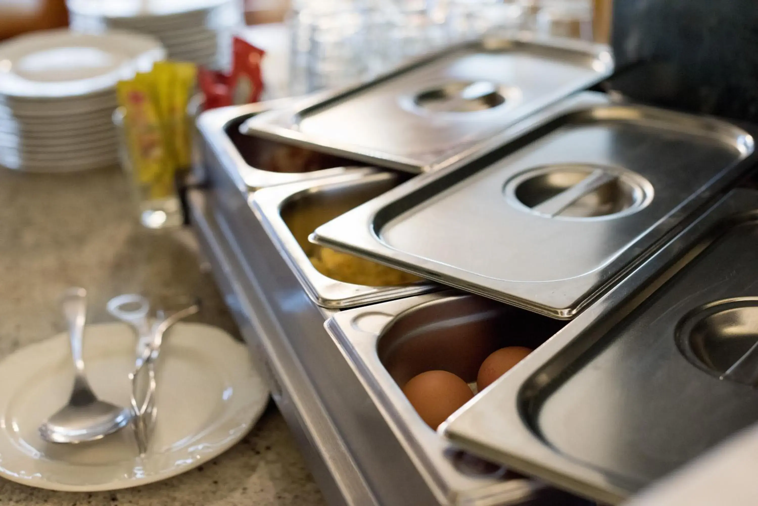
I need the width of the brown egg at (436, 395). Tell me briefly.
=> Probably around 1.8 in.
Does the silver serving spoon at (82, 397) stretch wider than 5.2 in?
=> No.
From the camera, how far is the red condiment packet at (245, 72)? Tell me briefly.
=> Close to 48.7 in.
